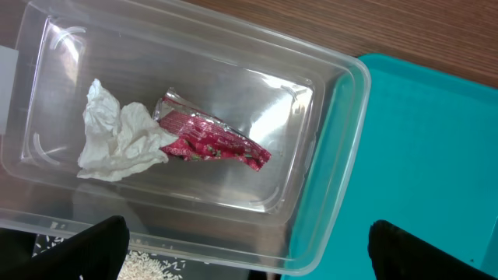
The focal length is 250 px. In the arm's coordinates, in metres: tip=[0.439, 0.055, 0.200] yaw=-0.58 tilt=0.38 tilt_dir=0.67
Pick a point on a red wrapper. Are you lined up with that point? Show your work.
Red wrapper: at (210, 141)
Where the gripper would land: (228, 157)
Gap right in the image ≈ -0.018 m
Gap up in the image ≈ 0.018 m
Image right, in the arm's axes = (cos(yaw), sin(yaw)) = (cos(-0.58), sin(-0.58)) = (0.836, -0.548)
Image up, in the arm's axes = (-sin(yaw), cos(yaw)) = (0.548, 0.836)
Move = gap right * image right + gap up * image up = -0.018 * (0.836, -0.548) + 0.018 * (0.548, 0.836) = (-0.005, 0.025) m
New position = tip + move = (0.439, 0.055) + (-0.005, 0.025) = (0.434, 0.080) m
Distance to move = sqrt((-0.005)^2 + 0.025^2) = 0.025 m
Lined up (within 0.02 m)? 0.025 >= 0.02, so no
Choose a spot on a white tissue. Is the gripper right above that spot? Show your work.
White tissue: at (127, 137)
Where the gripper would land: (228, 157)
Gap right in the image ≈ -0.096 m
Gap up in the image ≈ 0.022 m
Image right, in the arm's axes = (cos(yaw), sin(yaw)) = (cos(-0.58), sin(-0.58)) = (0.836, -0.548)
Image up, in the arm's axes = (-sin(yaw), cos(yaw)) = (0.548, 0.836)
Move = gap right * image right + gap up * image up = -0.096 * (0.836, -0.548) + 0.022 * (0.548, 0.836) = (-0.068, 0.071) m
New position = tip + move = (0.439, 0.055) + (-0.068, 0.071) = (0.371, 0.126) m
Distance to move = sqrt((-0.068)^2 + 0.071^2) = 0.098 m
Lined up (within 0.02 m)? 0.098 >= 0.02, so no
